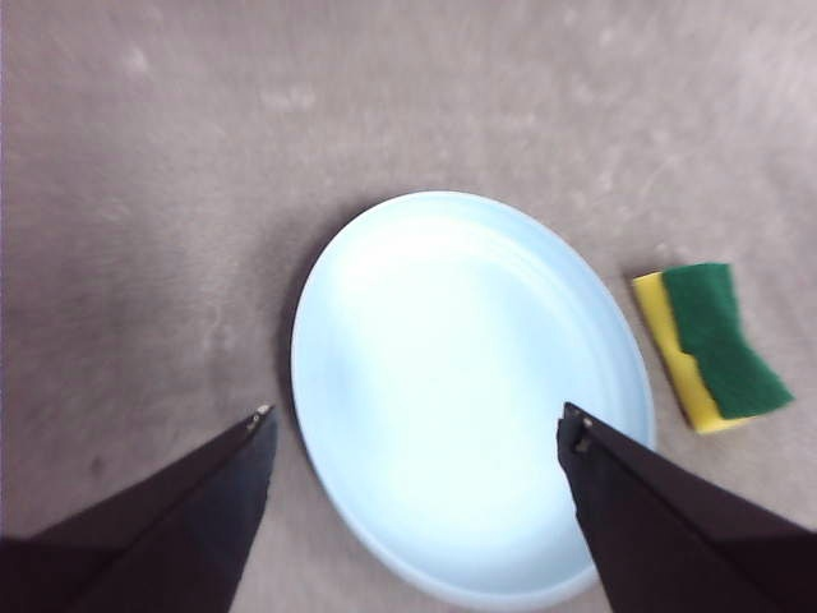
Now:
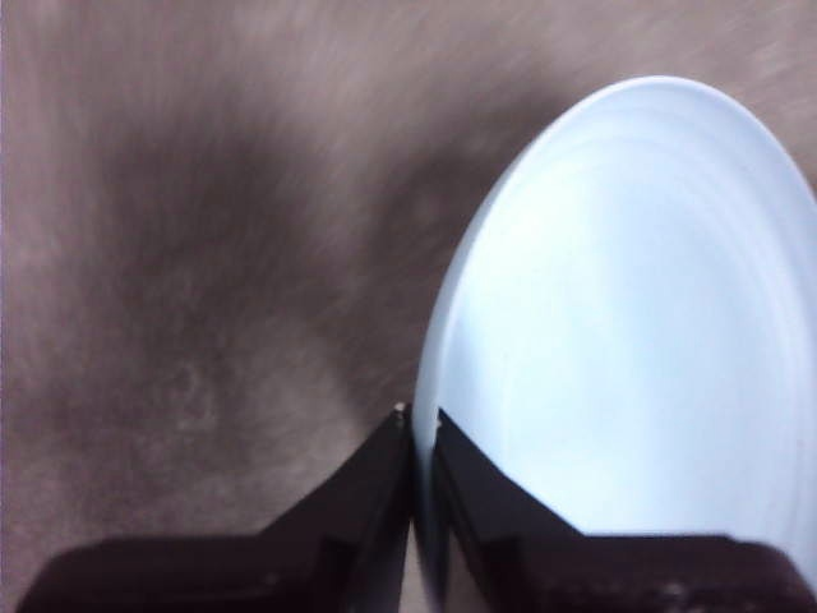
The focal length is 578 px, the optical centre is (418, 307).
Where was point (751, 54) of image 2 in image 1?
[587, 174]
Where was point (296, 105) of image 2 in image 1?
[296, 157]
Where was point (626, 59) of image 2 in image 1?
[509, 164]
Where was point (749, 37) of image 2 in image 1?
[586, 164]
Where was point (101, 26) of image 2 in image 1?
[167, 86]
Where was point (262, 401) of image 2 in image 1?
[263, 343]
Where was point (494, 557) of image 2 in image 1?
on the gripper
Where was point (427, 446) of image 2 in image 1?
on the gripper
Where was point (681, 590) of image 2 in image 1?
on the gripper
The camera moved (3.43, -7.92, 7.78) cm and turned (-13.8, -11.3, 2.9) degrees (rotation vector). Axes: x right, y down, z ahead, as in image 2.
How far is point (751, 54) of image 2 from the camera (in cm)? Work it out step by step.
Same point in image 1: (587, 174)
Lens distortion: small
Without the rotation = (587, 174) rotated by (13.8, 11.3, -2.9) degrees = (733, -18)
Parallax in y = -18 − 54 = -72 px
Pixels from centre = -18 − 307 = -325 px
Depth = (focal length × move down − pixels from centre × move ahead) ÷ parallax = (578 × (-7.92) − (-325) × 7.78) ÷ (-72) = (-4577.76 − (-2528.5)) ÷ (-72) = -2049.26 ÷ (-72) = 28.5 cm
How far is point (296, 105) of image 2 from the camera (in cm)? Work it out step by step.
Same point in image 1: (296, 157)
Lens distortion: small
Without the rotation = (296, 157) rotated by (13.8, 11.3, -2.9) degrees = (395, 5)
Parallax in y = 5 − 105 = -100 px
Pixels from centre = 5 − 307 = -302 px
Depth = (focal length × move down − pixels from centre × move ahead) ÷ parallax = (578 × (-7.92) − (-302) × 7.78) ÷ (-100) = (-4577.76 − (-2349.56)) ÷ (-100) = -2228.2 ÷ (-100) = 22.3 cm
